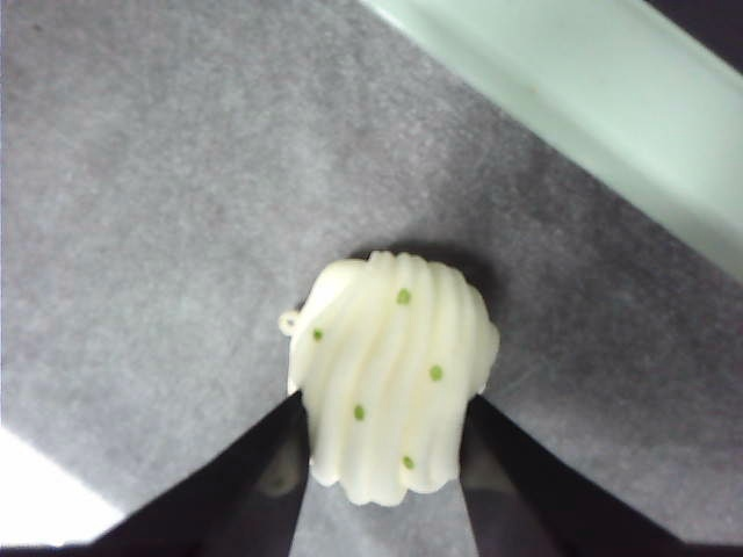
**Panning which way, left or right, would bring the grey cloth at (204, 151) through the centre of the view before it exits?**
left

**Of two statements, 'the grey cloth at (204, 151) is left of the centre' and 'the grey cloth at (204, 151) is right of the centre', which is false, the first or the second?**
the second

